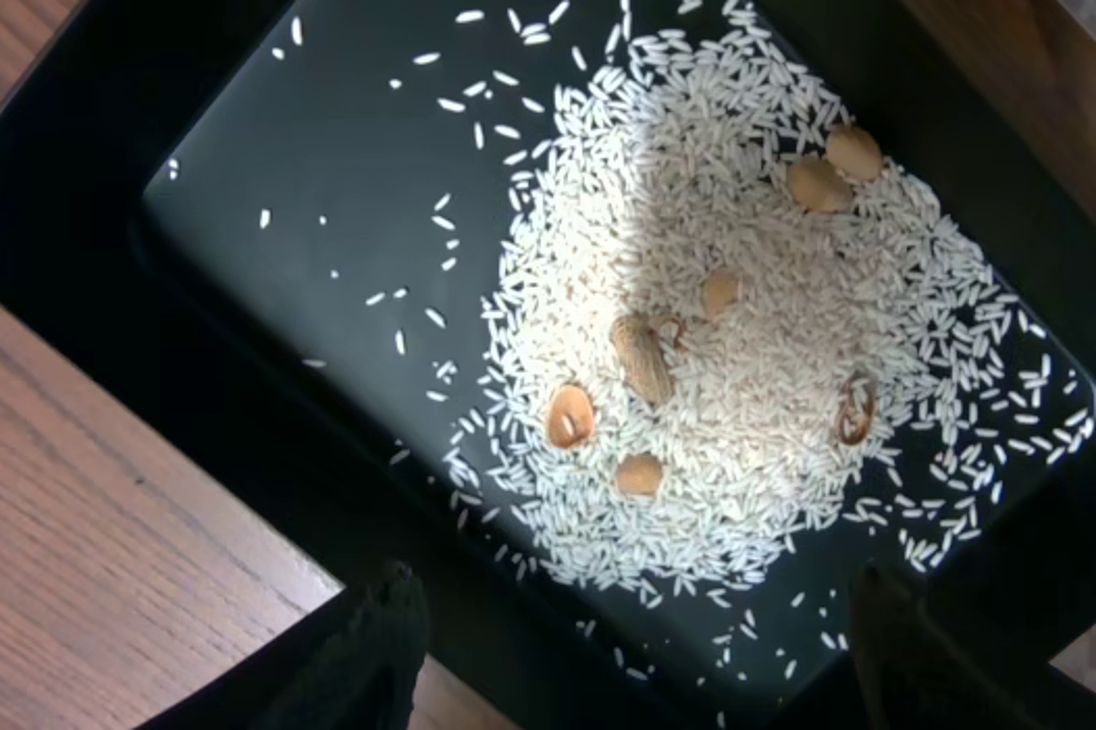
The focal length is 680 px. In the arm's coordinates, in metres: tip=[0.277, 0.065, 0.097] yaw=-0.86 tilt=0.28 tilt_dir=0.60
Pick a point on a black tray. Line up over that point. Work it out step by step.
Black tray: at (73, 261)
Spot straight below the gripper: (616, 410)
Gap right in the picture ≈ -0.141 m
Gap up in the picture ≈ 0.042 m
Picture right, in the arm's axes = (cos(yaw), sin(yaw)) = (cos(-0.86), sin(-0.86)) = (0.652, -0.758)
Picture up, in the arm's axes = (-sin(yaw), cos(yaw)) = (0.758, 0.652)
Move = gap right × picture right + gap up × picture up = -0.141 × (0.652, -0.758) + 0.042 × (0.758, 0.652) = (-0.060, 0.134) m
Target = tip + move = (0.277, 0.065) + (-0.060, 0.134) = (0.217, 0.199) m
Distance to move = √((-0.060)² + 0.134²) = 0.147 m
Lined up already (within 0.02 m)? 0.147 ≥ 0.02, so no
